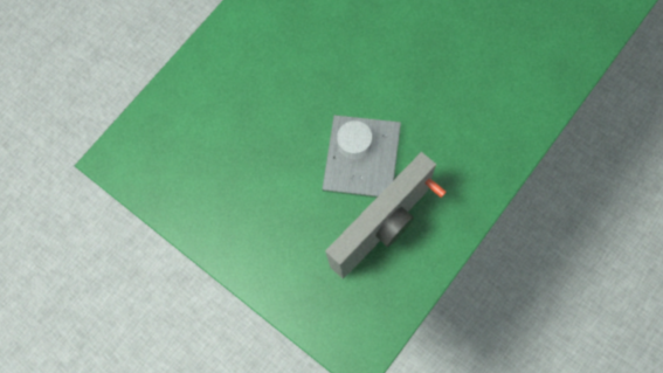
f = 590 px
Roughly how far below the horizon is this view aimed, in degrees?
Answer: 71
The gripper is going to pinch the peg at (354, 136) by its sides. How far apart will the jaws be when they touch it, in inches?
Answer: 1.8
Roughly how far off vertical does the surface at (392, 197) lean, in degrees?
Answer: 89
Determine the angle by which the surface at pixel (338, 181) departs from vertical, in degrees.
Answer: 90
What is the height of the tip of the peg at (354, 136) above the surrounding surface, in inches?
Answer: 0.9
